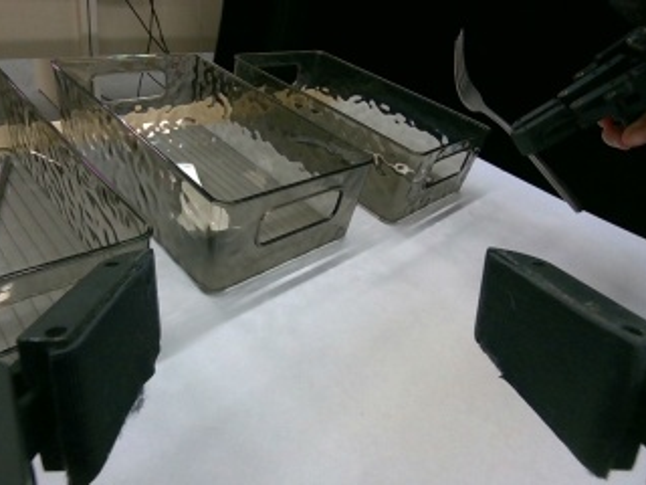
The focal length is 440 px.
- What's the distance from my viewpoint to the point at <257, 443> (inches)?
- Its depth is about 8.8 in.
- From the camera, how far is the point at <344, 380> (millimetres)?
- Maybe 270 mm.
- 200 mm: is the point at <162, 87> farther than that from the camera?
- yes
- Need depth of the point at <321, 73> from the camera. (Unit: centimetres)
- Roughly 60.7 cm.
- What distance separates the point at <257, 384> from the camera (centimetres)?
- 25.1 cm from the camera.
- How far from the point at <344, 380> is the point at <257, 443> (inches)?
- I'd say 2.7 in.
